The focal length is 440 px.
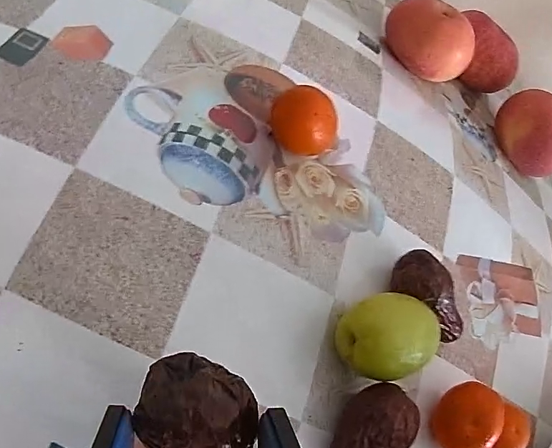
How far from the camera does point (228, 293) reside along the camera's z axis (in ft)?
0.602

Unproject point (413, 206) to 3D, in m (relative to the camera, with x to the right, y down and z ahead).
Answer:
(0.084, -0.013, 0.260)

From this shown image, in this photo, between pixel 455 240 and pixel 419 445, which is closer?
pixel 419 445

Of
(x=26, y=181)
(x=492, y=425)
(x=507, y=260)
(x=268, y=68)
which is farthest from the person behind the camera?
(x=507, y=260)

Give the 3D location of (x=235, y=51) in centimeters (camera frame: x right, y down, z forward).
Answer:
(-2.0, -10.2, 24.5)

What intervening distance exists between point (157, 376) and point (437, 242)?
7.93 inches

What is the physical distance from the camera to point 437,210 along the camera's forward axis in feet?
0.879

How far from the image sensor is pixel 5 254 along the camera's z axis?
14.6cm

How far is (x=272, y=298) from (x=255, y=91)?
11.6 cm

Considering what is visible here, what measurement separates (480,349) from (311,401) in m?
0.132

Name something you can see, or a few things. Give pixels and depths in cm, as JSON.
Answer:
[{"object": "dark wrinkled date", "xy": [197, 427], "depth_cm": 9.7}]

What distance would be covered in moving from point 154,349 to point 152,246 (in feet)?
0.141

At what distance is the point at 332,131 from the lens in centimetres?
22.0

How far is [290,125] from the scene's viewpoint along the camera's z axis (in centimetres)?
21.1

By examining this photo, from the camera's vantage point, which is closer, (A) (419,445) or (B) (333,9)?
(A) (419,445)

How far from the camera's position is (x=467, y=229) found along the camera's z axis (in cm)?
27.6

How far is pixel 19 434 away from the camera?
12.1 cm

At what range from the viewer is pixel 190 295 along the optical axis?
0.575 ft
